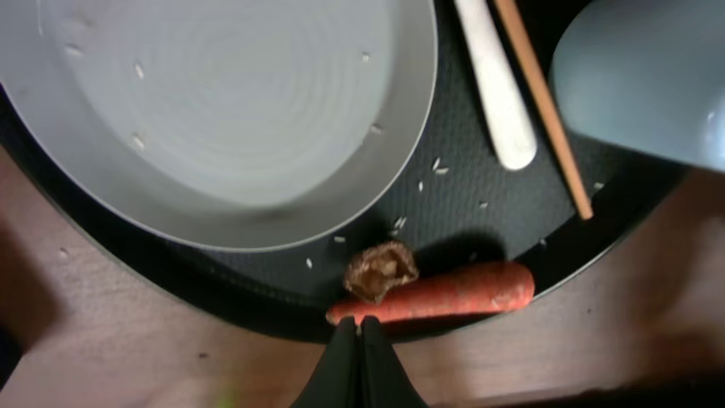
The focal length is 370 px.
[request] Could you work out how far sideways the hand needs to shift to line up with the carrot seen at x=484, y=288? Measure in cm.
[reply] 7.3 cm right
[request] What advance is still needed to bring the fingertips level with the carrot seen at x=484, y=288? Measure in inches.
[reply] about 4.1 in
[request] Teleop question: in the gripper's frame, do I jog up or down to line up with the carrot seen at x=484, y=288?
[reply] down
